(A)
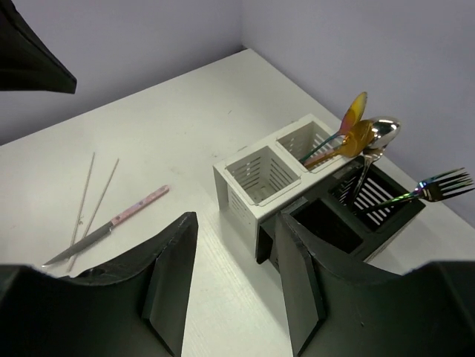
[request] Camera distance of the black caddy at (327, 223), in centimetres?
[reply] 39.0cm, roughly.
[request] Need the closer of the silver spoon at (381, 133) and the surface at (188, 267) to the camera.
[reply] The surface at (188, 267) is nearer the lens.
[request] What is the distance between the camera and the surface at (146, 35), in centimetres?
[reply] 69.2cm from the camera.
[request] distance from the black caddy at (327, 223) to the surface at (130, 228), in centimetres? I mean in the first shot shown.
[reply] That's roughly 32.4cm.
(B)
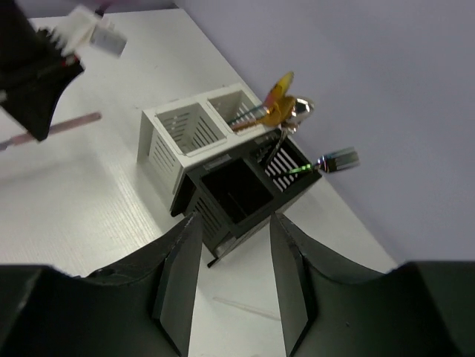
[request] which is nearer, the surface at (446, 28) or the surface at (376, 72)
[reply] It looks like the surface at (446, 28) is nearer.
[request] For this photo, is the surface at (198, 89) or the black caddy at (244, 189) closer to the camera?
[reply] Should be the black caddy at (244, 189).
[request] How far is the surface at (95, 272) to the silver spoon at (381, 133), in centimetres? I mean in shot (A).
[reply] 39.5cm or so.
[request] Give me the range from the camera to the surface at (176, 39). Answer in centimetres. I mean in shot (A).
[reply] The camera is 74.0cm from the surface at (176, 39).
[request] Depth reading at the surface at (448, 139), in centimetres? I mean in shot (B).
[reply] Roughly 45.3cm from the viewpoint.
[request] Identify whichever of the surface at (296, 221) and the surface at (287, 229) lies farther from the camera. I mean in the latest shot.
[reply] My answer is the surface at (296, 221).
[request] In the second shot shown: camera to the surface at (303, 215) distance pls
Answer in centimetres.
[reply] Close to 56.8cm.
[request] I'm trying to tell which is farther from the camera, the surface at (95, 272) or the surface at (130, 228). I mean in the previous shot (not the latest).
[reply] Farther: the surface at (130, 228)
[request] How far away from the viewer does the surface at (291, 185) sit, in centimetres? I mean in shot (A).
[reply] Looks like 38.9cm.
